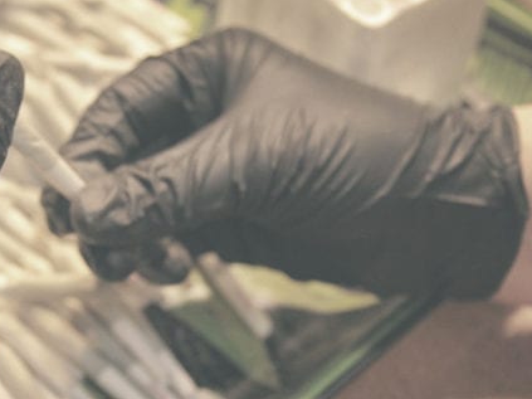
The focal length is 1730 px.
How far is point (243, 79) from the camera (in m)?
0.594
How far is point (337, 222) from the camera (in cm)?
57.7
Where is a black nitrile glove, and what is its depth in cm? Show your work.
Location: (292, 174)
Edge pixels: (64, 146), (525, 204)
Size in the image = sqrt((525 - 64)^2 + (204 - 146)^2) = 465 px
Physical size ≈ 15.6 cm
Depth = focal length * physical size / size in the image = 1730 * 15.6 / 465 = 58.0 cm
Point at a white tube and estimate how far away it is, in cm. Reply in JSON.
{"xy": [22, 137], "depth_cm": 52.5}
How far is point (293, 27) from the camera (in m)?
0.659
